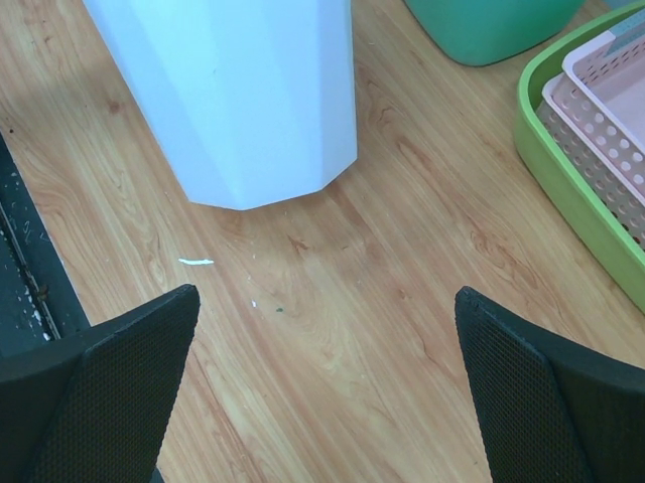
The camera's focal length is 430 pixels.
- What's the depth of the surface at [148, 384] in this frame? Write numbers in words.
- Eleven centimetres
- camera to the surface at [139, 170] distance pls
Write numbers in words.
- Forty-six centimetres
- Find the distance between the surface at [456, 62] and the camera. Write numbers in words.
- Fifty centimetres
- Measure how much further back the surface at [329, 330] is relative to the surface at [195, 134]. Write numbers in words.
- Nine centimetres
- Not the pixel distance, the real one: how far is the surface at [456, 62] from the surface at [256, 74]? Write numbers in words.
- Thirty-two centimetres
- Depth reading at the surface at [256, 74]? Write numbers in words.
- Twenty-eight centimetres
